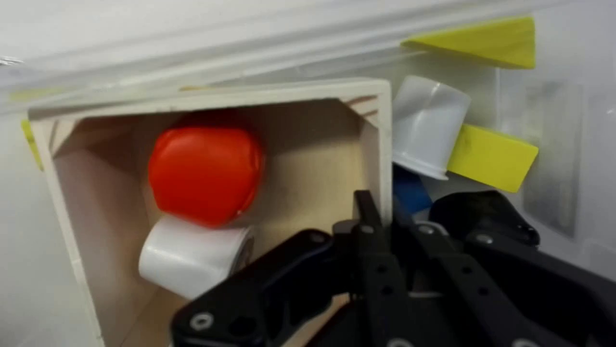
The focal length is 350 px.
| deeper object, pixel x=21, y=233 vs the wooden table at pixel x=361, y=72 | not found |
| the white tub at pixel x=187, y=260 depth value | 6.6 inches |
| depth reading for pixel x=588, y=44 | 8.0 inches |
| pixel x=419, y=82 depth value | 7.1 inches |
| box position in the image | x=312, y=164 |
